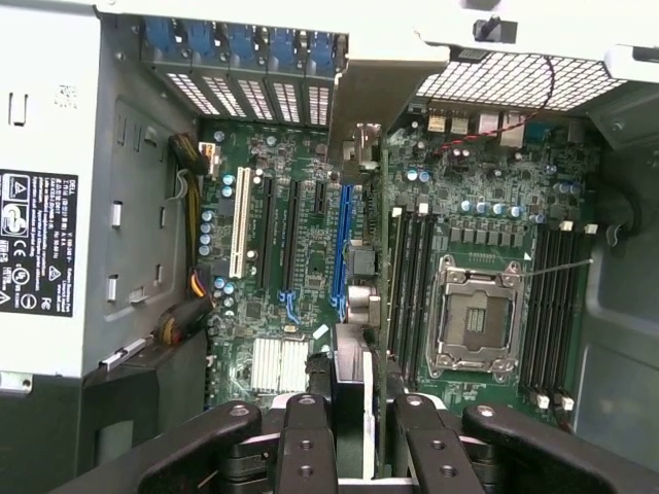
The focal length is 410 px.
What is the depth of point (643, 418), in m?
0.27
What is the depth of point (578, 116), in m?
0.29
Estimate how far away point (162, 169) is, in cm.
25.9
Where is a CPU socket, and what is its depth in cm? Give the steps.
Pixel: (477, 304)
Edges: (471, 370), (480, 271)
Size in the image = sqrt((480 - 471)**2 + (370 - 271)**2) = 99 px
Physical size ~ 8.3 cm
Distance from the camera = focal length * physical size / size in the image = 410 * 8.3 / 99 = 34.4 cm
